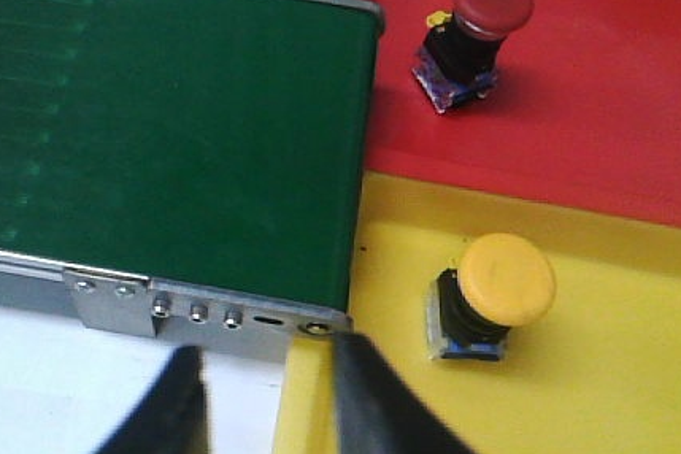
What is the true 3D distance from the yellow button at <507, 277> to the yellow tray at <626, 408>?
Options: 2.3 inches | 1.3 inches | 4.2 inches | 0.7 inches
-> 4.2 inches
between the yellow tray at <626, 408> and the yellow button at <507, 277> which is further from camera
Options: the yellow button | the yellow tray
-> the yellow tray
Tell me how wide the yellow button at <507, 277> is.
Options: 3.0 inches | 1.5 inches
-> 1.5 inches
